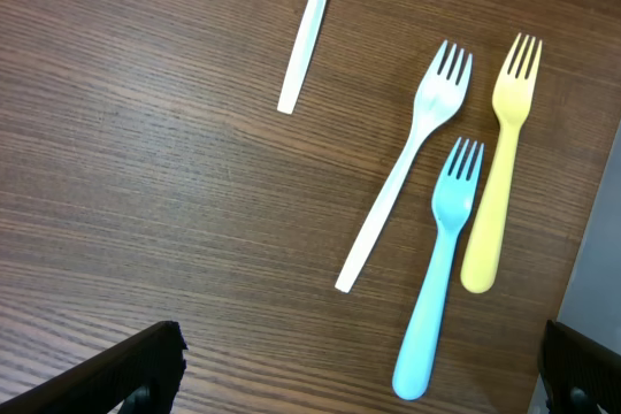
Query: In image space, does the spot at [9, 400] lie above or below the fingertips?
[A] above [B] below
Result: B
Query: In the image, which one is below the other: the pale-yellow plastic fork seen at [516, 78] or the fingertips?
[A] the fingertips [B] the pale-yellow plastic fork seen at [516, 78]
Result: A
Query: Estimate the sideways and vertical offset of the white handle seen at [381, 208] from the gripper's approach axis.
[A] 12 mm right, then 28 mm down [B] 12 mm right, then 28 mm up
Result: A
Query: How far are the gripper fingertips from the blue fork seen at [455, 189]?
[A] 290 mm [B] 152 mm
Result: B
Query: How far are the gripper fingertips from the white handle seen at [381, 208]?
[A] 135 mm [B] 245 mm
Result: A
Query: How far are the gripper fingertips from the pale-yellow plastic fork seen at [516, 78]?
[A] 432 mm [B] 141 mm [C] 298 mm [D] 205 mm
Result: D
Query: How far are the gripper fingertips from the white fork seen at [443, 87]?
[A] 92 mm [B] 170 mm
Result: B
